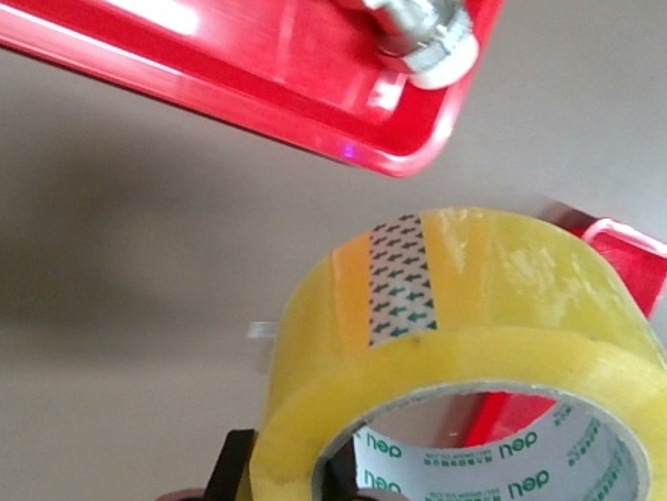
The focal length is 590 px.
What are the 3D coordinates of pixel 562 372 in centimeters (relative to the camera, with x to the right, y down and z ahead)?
(4.5, 2.4, 11.7)

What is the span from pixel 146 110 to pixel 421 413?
0.373m

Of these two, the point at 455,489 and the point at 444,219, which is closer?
the point at 444,219

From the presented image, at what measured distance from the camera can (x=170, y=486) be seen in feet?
1.194

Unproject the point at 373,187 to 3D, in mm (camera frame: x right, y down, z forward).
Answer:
(25, -40, 375)

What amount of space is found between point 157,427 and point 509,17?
0.346 meters

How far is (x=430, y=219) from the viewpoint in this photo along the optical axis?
5.79 inches

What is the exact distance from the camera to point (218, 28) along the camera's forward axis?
0.266 m

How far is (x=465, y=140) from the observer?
41.5 centimetres

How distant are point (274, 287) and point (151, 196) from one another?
102mm

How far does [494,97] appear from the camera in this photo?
418 millimetres

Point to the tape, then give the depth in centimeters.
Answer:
(474, 327), 11.3 centimeters

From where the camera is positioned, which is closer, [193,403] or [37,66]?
[37,66]

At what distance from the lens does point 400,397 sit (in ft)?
0.401

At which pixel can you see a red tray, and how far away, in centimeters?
(218,84), 25.5 centimeters

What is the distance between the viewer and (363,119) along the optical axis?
1.122 ft

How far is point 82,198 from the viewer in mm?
260

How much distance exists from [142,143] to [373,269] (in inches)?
6.68

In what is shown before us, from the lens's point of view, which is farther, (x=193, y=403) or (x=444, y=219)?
(x=193, y=403)
